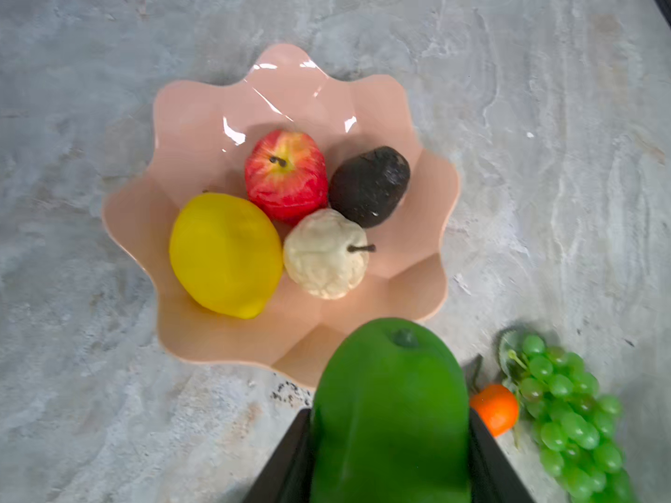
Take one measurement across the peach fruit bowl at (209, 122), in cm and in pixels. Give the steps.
Real span ≈ 22.9 cm
Opposite edges: (151, 278), (423, 148)
Apparent span = √((423 - 151)² + (278 - 148)²) = 301 px
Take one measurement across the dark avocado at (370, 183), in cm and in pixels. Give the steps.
Real span ≈ 5.5 cm
Opposite edges: (341, 164), (398, 202)
Apparent span = √((398 - 341)² + (202 - 164)²) = 69 px
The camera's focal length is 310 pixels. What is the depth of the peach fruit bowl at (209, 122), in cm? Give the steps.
Depth = focal length · real span / apparent span = 310 · 22.9 / 301 = 23.6 cm
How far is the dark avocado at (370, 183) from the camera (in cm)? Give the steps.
Depth = focal length · real span / apparent span = 310 · 5.5 / 69 = 24.7 cm
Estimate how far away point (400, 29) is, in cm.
37.9
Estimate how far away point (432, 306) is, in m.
0.231
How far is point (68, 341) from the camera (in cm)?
24.1
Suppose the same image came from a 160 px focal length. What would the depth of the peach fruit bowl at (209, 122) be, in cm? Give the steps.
Depth = focal length · real span / apparent span = 160 · 22.9 / 301 = 12.2 cm
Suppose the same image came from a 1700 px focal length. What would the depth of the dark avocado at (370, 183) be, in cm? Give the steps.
Depth = focal length · real span / apparent span = 1700 · 5.5 / 69 = 135.5 cm
